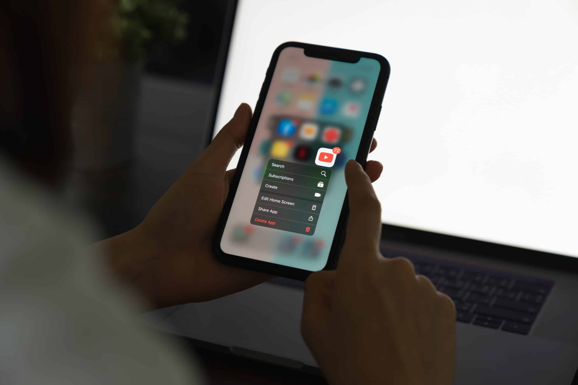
From where the camera stands, is the smartphone at (300,160) or the spot at pixel (383,148) closer? Use a full sentence.
Answer: The nearer to the camera, of the smartphone at (300,160) and the spot at pixel (383,148), is the smartphone at (300,160).
Which one is less deep in the scene, the spot at pixel (178,276) or the spot at pixel (508,184)? Use a full sentence.
Answer: Checking the spot at pixel (178,276) against the spot at pixel (508,184), the one with less depth is the spot at pixel (178,276).
does the spot at pixel (497,170) exceed 68 centimeters in distance from the camera
(Y/N)
Answer: N
how far the smartphone at (300,160) from the spot at pixel (383,148)
Use a full sentence.
Answer: The actual distance between the smartphone at (300,160) and the spot at pixel (383,148) is close to 11.3 centimeters.
